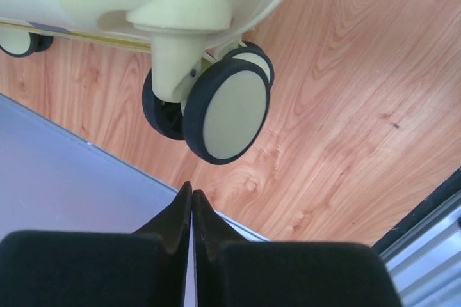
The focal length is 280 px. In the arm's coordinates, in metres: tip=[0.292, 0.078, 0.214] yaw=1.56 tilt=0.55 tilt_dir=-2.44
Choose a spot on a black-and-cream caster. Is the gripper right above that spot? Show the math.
Black-and-cream caster: pixel (20, 43)
Where the gripper would land: (262, 100)
Gap right in the picture ≈ -0.287 m
Gap up in the picture ≈ 0.054 m
Picture right, in the arm's axes = (cos(yaw), sin(yaw)) = (cos(1.56), sin(1.56)) = (0.011, 1.000)
Picture up, in the arm's axes = (-sin(yaw), cos(yaw)) = (-1.000, 0.011)
Move = gap right · picture right + gap up · picture up = -0.287 · (0.011, 1.000) + 0.054 · (-1.000, 0.011) = (-0.057, -0.286) m
Target = tip + move = (0.292, 0.078) + (-0.057, -0.286) = (0.235, -0.208) m
Length of the move = √((-0.057)² + (-0.286)²) = 0.292 m
Lined up (within 0.02 m)? 0.292 ≥ 0.02, so no
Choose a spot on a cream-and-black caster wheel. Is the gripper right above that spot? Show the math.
Cream-and-black caster wheel: pixel (250, 54)
Where the gripper would land: (262, 100)
Gap right in the picture ≈ -0.008 m
Gap up in the picture ≈ 0.055 m
Picture right, in the arm's axes = (cos(yaw), sin(yaw)) = (cos(1.56), sin(1.56)) = (0.011, 1.000)
Picture up, in the arm's axes = (-sin(yaw), cos(yaw)) = (-1.000, 0.011)
Move = gap right · picture right + gap up · picture up = -0.008 · (0.011, 1.000) + 0.055 · (-1.000, 0.011) = (-0.055, -0.007) m
Target = tip + move = (0.292, 0.078) + (-0.055, -0.007) = (0.237, 0.071) m
Length of the move = √((-0.055)² + (-0.007)²) = 0.055 m
Lined up (within 0.02 m)? 0.055 ≥ 0.02, so no
